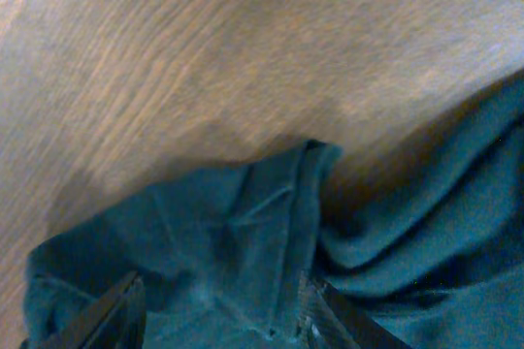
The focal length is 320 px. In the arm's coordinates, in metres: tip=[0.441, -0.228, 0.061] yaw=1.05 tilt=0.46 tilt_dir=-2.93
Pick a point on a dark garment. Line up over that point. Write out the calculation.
Dark garment: pixel (219, 233)
Going straight down, the gripper lands at: (253, 242)
Gap right in the picture: about -0.017 m
Gap up in the picture: about 0.001 m
Picture right, in the arm's axes = (cos(yaw), sin(yaw)) = (cos(1.05), sin(1.05)) = (0.498, 0.867)
Picture up, in the arm's axes = (-sin(yaw), cos(yaw)) = (-0.867, 0.498)
Move = gap right * picture right + gap up * picture up = -0.017 * (0.498, 0.867) + 0.001 * (-0.867, 0.498) = (-0.009, -0.014) m
Goal = tip + move = (0.441, -0.228) + (-0.009, -0.014) = (0.432, -0.242) m
Length of the move = sqrt((-0.009)^2 + (-0.014)^2) = 0.017 m
Lined up to begin with (within 0.02 m)? 0.017 < 0.02, so yes
